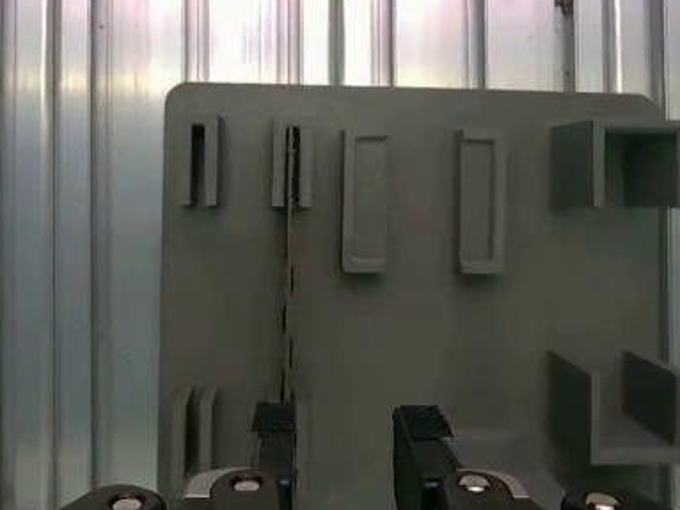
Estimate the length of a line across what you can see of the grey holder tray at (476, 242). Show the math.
Actual span ≈ 20.7 cm
Edges: (161, 327), (660, 333)
Span in the image = √((660 - 161)² + (333 - 327)²) = 499 px
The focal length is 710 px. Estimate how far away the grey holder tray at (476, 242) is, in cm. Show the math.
Depth = focal length × actual span / span in the image = 710 × 20.7 / 499 = 29.5 cm
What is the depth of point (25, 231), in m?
0.292
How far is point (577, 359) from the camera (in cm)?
29.0
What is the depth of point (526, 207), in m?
0.291
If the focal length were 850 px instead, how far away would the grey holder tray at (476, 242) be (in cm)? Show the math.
Depth = focal length × actual span / span in the image = 850 × 20.7 / 499 = 35.3 cm
